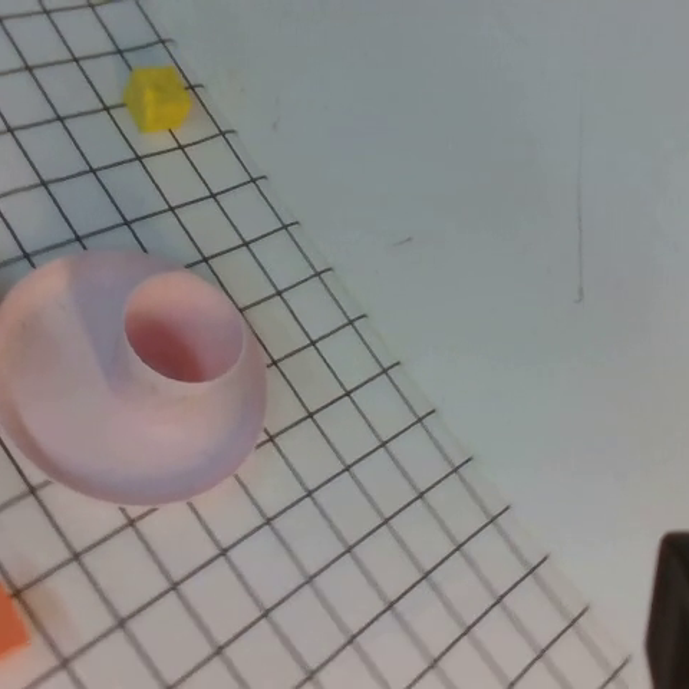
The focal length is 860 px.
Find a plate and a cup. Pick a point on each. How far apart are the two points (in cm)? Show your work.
Plate: pixel (62, 416), depth ≈ 56.7 cm
Cup: pixel (185, 335), depth ≈ 61.4 cm
Offset across the image ≈ 8.9 cm
Depth offset = 61.4 - 56.7 = 4.7 cm
Total distance = sqrt(offset across the image^2 + depth offset^2) = sqrt(8.9^2 + 4.7^2) = 10.1 cm
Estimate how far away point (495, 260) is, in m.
0.573
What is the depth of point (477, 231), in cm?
57.5
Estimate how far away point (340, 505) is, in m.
0.619
